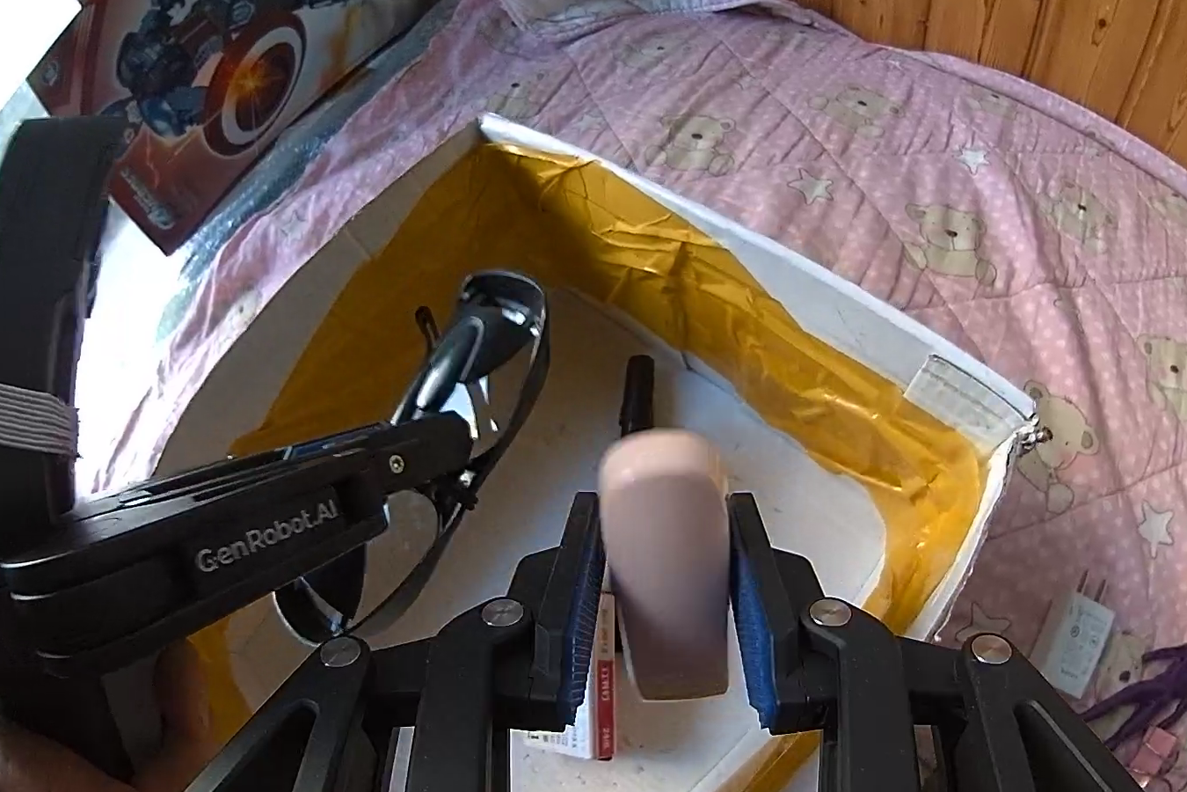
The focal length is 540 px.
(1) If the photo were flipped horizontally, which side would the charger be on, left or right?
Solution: left
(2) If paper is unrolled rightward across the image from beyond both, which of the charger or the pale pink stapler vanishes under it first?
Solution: the pale pink stapler
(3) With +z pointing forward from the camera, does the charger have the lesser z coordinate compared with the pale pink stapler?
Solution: no
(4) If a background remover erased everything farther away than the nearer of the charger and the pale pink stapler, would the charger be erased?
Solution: yes
